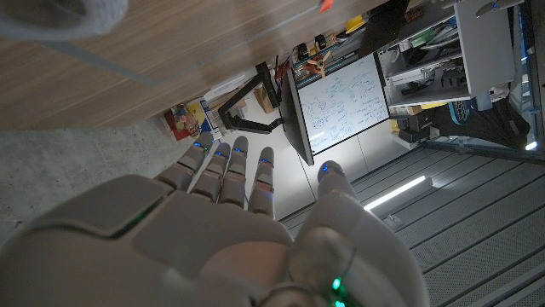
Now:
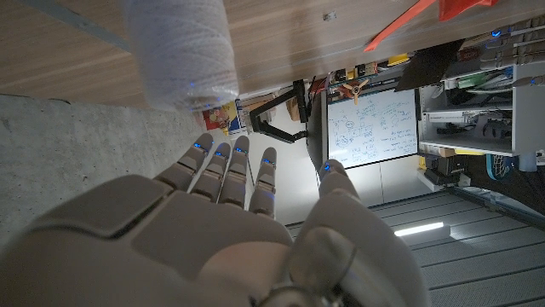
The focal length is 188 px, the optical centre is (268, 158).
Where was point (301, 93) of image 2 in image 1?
[267, 77]
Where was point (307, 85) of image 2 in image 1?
[272, 72]
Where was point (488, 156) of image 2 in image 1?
[450, 104]
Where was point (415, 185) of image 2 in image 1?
[393, 148]
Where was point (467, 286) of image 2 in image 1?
[457, 227]
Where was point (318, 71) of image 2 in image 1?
[278, 48]
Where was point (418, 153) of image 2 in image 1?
[389, 117]
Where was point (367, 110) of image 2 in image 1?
[335, 87]
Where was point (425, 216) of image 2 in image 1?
[407, 174]
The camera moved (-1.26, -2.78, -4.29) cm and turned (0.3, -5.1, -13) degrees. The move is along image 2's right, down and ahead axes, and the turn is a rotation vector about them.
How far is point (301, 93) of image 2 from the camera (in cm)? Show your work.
Match in image 1: (267, 77)
Lens distortion: small, but non-square pixels can throw off triangulation
Depth by eye ≈ 77.6 cm
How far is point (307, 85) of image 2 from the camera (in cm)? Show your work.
Match in image 1: (272, 72)
Lens distortion: small, but non-square pixels can throw off triangulation
Depth by eye ≈ 113.7 cm
